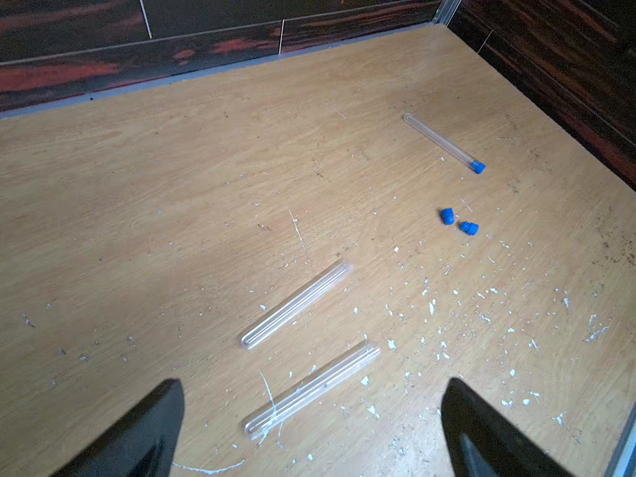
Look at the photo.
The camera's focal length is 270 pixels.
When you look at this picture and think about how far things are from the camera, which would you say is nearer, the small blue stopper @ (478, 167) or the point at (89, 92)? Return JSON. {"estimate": "point at (89, 92)"}
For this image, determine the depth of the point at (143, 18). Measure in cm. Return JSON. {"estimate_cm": 34}
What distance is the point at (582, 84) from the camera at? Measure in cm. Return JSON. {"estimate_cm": 59}
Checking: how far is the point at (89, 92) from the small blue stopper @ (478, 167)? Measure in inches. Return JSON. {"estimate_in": 24}
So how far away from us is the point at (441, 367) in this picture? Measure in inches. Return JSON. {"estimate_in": 12}
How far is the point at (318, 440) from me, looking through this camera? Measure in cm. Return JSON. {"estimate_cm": 25}
